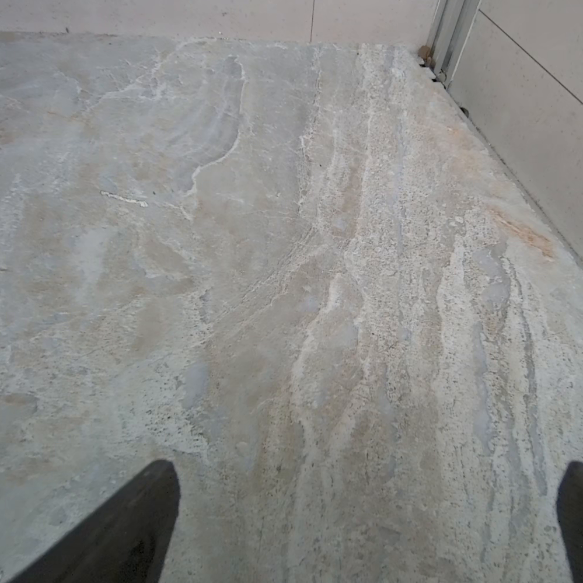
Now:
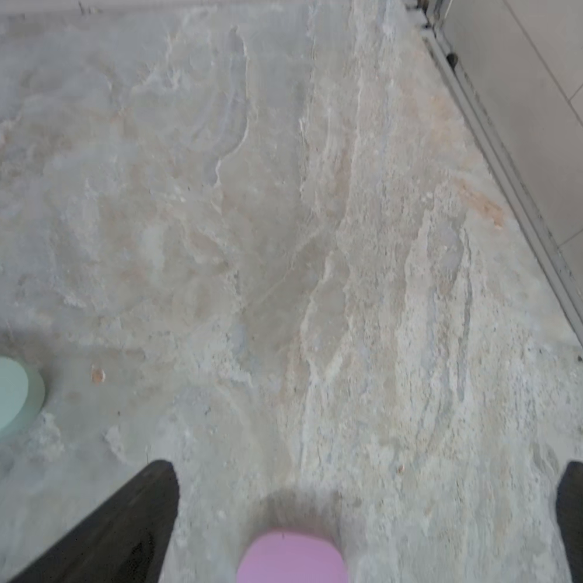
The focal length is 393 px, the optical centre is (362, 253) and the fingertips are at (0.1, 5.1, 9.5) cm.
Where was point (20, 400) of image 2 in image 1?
out of view
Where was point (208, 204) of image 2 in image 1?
[176, 211]
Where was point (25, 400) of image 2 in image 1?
out of view
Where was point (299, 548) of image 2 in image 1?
out of view
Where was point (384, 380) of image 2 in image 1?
[421, 457]
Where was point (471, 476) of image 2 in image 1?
out of view
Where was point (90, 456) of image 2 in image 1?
out of view
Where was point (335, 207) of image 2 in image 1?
[342, 225]
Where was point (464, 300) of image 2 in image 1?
[523, 344]
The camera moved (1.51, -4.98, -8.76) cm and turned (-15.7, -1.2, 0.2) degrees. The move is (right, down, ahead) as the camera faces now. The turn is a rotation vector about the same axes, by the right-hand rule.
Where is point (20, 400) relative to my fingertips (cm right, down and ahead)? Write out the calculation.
Match in image 1: out of view, so can't triangulate
Estimated depth ≈ 22.5 cm
Right of the camera ≈ -19.6 cm
Down from the camera ≈ 7.8 cm
Offset = (right, down, depth) - fingertips = (-19.6, 7.8, 22.5) - (0.1, 5.1, 9.5) = (-19.7, 2.7, 13.0) cm
Between the fingers? no
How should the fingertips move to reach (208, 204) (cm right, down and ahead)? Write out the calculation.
Match in image 1: (176, 211)
Lens distortion: small
With the camera's turn undone = (176, 211) rotated by (15.7, 1.2, -0.2) degrees = (173, 98)
Shift in y = 98 - 204 = -106 px
Pixels from centre = 98 - 253 = -155 px
Depth = (focal length × move down - pixels from centre × move ahead) / shift = (393 × (-4.98) - (-155) × (-8.76)) / (-106) = (-1957.14 - 1357.8) / (-106) = -3314.94 / (-106) = 31.3 cm
Right of the camera ≈ -12.3 cm
Down from the camera ≈ -3.7 cm
Offset = (right, down, depth) - fingertips = (-12.3, -3.7, 31.3) - (0.1, 5.1, 9.5) = (-12.4, -8.8, 21.8) cm
Between the fingers? no
